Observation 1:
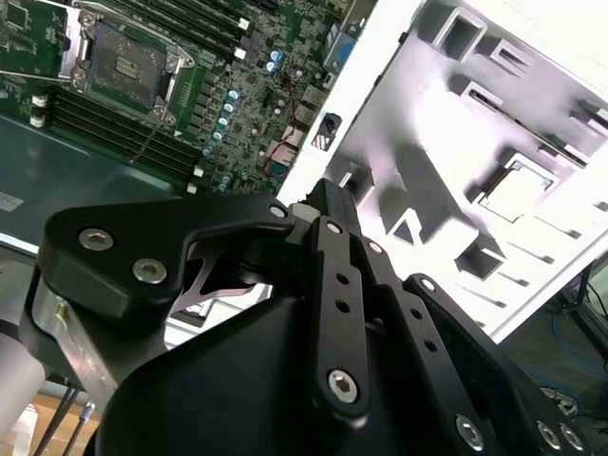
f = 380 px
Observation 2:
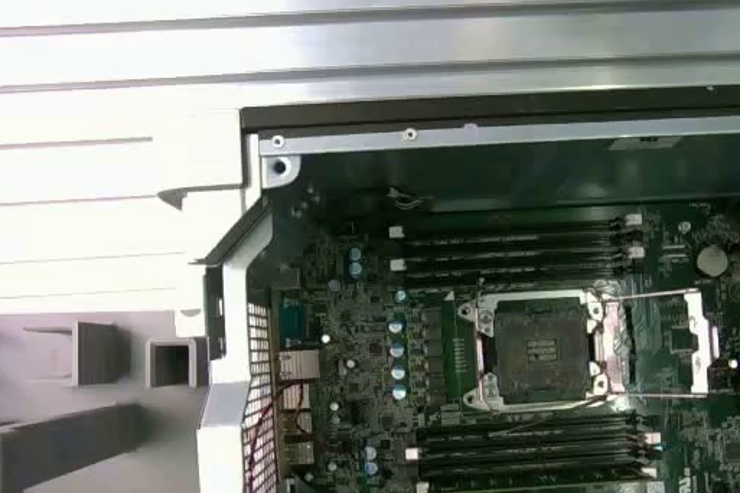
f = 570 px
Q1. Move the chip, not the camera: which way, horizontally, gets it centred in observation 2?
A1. Left

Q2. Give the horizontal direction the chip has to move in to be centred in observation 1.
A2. Right

